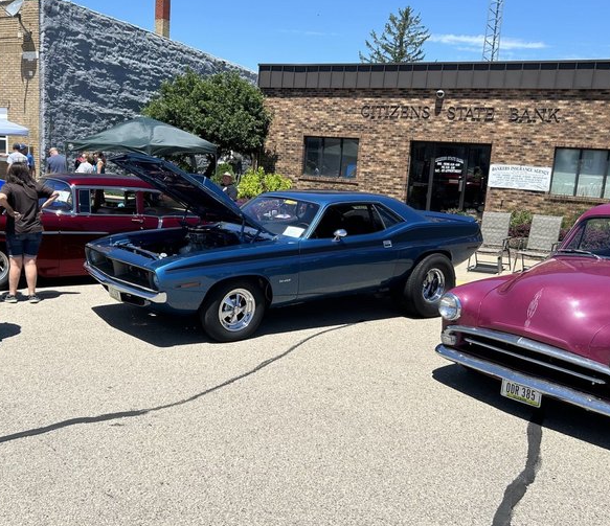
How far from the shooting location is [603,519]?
3179mm

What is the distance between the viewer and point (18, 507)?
3.01 meters

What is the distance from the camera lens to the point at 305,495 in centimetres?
327

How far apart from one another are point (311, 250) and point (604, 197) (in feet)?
38.0

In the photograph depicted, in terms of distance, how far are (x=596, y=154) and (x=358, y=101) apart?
662 centimetres

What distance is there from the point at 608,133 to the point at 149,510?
1493cm

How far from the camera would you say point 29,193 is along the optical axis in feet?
22.6

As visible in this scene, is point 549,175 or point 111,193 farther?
point 549,175

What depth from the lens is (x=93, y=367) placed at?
506 centimetres

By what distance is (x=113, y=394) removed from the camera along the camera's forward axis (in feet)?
14.8

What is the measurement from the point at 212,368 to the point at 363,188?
13304 mm

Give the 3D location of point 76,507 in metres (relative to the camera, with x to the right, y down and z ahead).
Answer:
(-1.17, 1.25, 3.04)

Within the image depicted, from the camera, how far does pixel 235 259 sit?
575 centimetres

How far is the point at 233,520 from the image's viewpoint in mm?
3002

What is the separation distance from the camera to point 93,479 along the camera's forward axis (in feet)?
10.9

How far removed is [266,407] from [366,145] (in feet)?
46.0

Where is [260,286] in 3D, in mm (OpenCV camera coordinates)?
(-458, 234, 6057)

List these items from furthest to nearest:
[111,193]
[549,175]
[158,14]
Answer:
[158,14], [549,175], [111,193]

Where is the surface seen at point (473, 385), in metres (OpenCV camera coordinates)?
(1.45, 1.06, 5.15)

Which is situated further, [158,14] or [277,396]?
[158,14]

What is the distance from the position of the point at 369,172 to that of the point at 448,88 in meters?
3.17

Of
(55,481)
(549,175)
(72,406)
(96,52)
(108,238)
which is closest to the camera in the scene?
(55,481)
